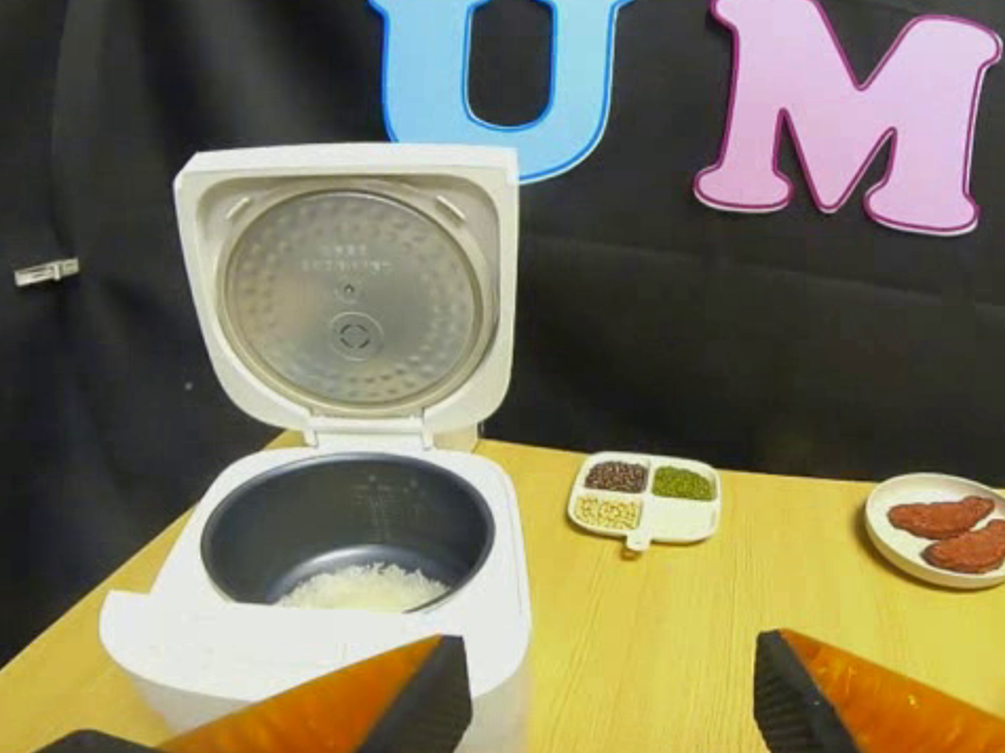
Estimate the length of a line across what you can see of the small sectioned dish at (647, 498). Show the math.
Actual size ≈ 15.7 cm
Opposite edges: (571, 493), (718, 511)
Size in the image = √((718 − 571)² + (511 − 493)²) = 148 px
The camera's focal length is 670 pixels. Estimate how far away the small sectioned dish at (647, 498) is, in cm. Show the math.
Distance from the camera = focal length × actual size / size in the image = 670 × 15.7 / 148 = 71.1 cm
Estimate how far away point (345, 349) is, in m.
0.473
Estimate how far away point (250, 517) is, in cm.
42.7
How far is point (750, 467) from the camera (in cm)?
86.3
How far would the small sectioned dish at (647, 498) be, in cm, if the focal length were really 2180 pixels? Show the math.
Distance from the camera = focal length × actual size / size in the image = 2180 × 15.7 / 148 = 231.3 cm
